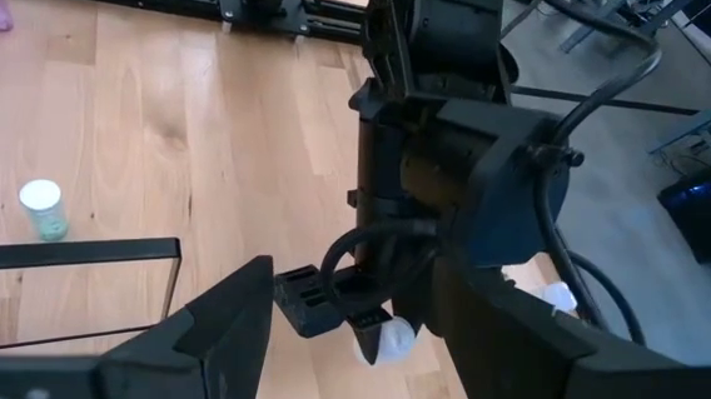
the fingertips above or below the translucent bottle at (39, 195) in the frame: below
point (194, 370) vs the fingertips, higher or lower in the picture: lower
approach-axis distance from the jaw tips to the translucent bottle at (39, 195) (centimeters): 19
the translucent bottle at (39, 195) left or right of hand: left
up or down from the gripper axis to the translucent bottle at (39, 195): down
